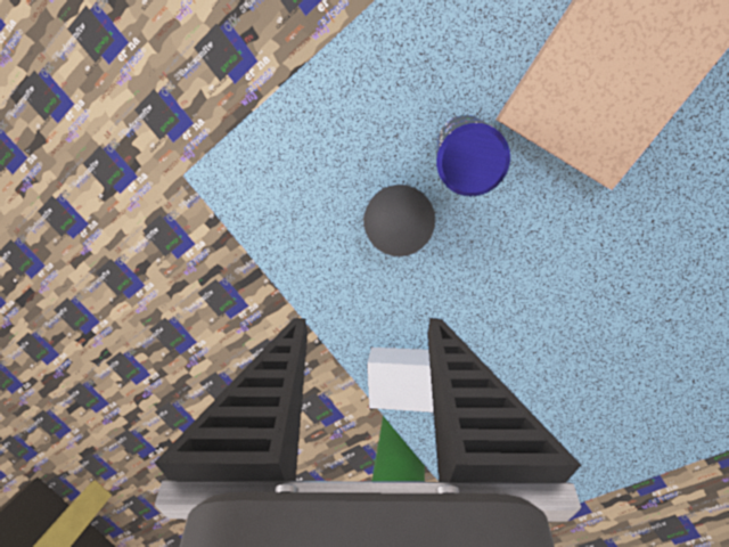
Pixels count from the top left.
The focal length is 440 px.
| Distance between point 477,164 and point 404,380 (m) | 0.284 |
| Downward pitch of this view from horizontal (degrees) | 66 |
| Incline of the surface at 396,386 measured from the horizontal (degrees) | 0 |
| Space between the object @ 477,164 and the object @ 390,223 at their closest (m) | 0.032 |
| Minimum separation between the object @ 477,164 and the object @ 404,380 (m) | 0.214 |
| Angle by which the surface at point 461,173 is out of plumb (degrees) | 90 |
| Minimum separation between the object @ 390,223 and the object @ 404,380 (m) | 0.134 |
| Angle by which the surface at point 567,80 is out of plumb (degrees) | 90 |
